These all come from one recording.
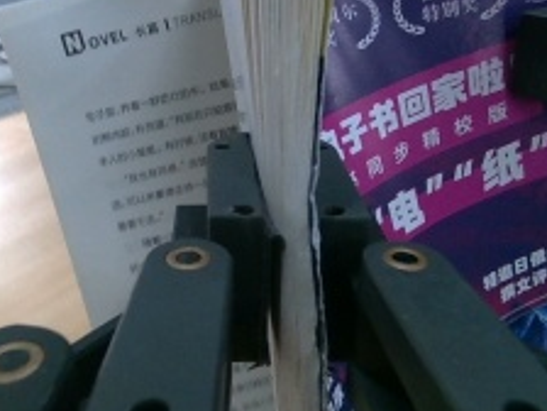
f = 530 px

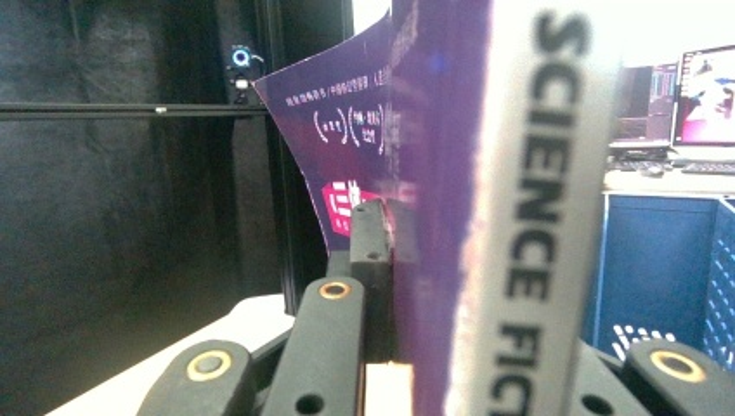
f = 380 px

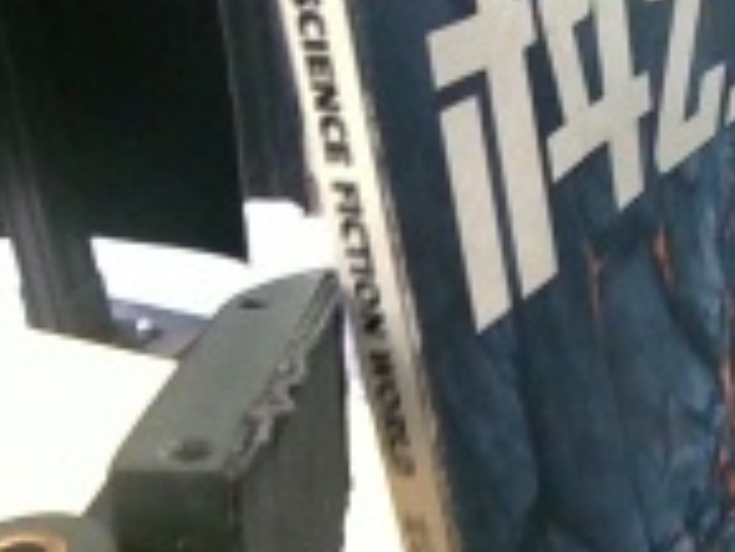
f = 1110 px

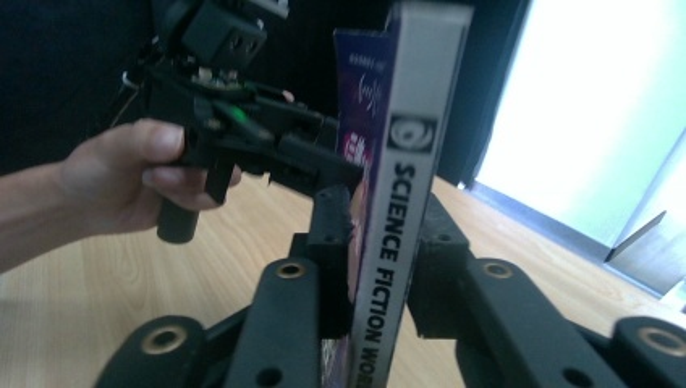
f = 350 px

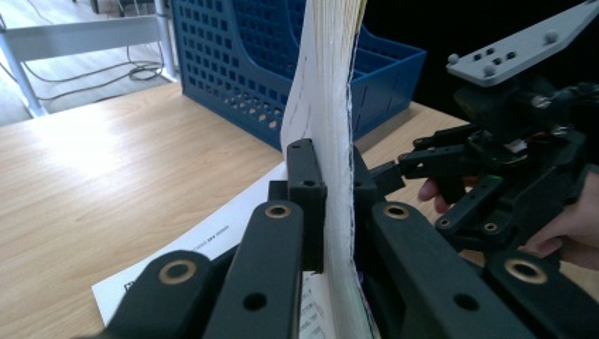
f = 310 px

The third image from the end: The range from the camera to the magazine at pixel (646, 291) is 13.7 centimetres.
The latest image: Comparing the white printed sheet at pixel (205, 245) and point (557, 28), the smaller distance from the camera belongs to point (557, 28).
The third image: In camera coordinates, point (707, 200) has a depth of 14.9 centimetres.
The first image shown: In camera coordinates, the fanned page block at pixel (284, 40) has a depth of 8.2 centimetres.
